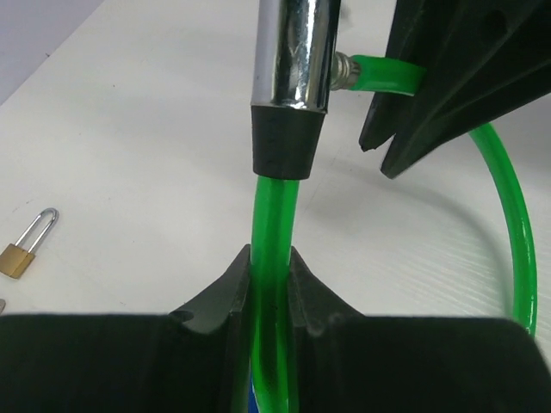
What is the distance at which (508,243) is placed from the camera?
0.23 metres

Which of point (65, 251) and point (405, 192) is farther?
point (65, 251)

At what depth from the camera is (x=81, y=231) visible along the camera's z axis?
1.060ft

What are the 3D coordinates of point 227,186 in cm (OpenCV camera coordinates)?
(-4.6, -2.3, 30.7)

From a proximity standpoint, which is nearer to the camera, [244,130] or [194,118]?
[244,130]

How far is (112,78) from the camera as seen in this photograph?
1.376 feet

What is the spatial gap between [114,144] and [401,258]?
316 mm

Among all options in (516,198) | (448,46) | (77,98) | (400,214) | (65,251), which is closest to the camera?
(448,46)

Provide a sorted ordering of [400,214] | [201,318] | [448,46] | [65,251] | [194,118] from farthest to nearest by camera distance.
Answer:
1. [194,118]
2. [65,251]
3. [400,214]
4. [448,46]
5. [201,318]

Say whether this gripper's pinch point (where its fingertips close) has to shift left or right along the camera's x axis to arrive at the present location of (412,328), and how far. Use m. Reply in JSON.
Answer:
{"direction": "right", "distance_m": 0.017}

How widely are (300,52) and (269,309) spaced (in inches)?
2.84

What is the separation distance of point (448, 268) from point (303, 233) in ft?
0.36

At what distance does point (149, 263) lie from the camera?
11.44 inches

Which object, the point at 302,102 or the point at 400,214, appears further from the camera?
the point at 400,214

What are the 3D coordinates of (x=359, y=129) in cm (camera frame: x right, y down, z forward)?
(7.4, -7.4, 30.2)

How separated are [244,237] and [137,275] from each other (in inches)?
3.94

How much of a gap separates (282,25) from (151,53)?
411 mm

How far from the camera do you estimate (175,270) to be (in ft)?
0.93

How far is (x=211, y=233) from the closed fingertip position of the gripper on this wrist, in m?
0.15

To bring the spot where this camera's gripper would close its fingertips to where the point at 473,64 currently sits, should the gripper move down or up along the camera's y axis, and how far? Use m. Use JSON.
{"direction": "up", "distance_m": 0.066}

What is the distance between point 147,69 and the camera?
41.1 centimetres

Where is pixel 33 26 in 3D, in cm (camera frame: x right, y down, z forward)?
(-33.1, -25.1, 44.8)

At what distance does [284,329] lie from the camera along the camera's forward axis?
0.10 m

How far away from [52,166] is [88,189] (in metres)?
0.07

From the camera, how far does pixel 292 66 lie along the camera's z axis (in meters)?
0.08

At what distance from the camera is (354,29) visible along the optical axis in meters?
0.36

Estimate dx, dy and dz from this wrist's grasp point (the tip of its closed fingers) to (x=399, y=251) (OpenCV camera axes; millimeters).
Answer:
(94, 11, 98)
